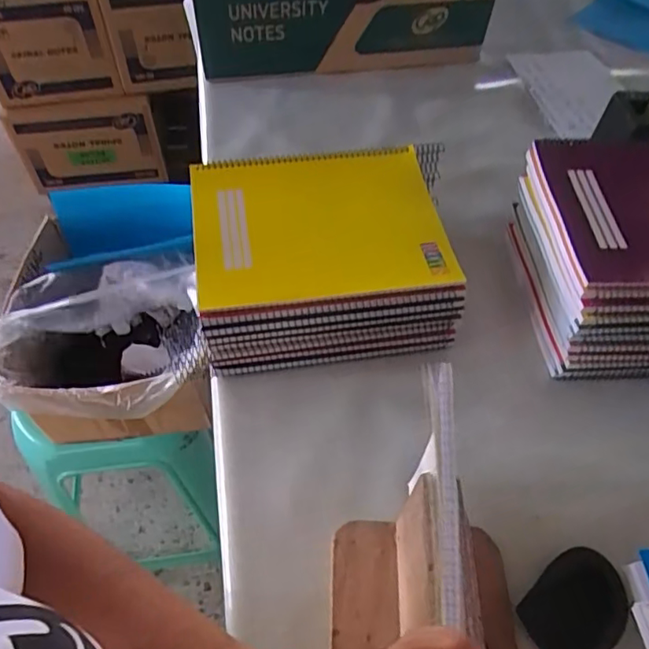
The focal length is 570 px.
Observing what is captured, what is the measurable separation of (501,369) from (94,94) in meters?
1.219

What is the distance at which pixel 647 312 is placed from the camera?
50.4 cm

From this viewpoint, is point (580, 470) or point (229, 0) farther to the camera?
point (229, 0)

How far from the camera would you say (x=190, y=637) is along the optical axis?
0.311 m

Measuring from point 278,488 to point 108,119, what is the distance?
1.214 m

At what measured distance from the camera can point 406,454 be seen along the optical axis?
520 millimetres

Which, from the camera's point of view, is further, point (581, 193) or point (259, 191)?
point (259, 191)

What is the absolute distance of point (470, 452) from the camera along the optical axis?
513 mm

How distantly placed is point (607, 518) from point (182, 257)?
22.58 inches

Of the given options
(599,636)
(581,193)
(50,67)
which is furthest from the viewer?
(50,67)

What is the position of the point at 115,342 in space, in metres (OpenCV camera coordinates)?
(-0.289, 0.025, 0.781)

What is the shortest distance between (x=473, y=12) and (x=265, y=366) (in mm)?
584

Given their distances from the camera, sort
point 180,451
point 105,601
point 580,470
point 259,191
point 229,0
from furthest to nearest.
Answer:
1. point 180,451
2. point 229,0
3. point 259,191
4. point 580,470
5. point 105,601

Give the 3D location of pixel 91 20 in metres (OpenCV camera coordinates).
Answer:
(-0.493, -0.644, 1.204)

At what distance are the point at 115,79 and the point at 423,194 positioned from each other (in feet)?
3.280

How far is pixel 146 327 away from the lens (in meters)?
0.788

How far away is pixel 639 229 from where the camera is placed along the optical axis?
520 mm

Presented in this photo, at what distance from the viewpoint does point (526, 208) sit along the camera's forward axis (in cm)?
60.9

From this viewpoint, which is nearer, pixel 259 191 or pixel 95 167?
pixel 259 191

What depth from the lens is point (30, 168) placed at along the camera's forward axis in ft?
5.033

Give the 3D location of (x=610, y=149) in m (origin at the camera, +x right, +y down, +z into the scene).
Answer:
(0.300, -0.184, 0.604)

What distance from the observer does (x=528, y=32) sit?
87.4 cm

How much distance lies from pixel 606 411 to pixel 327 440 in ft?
0.870
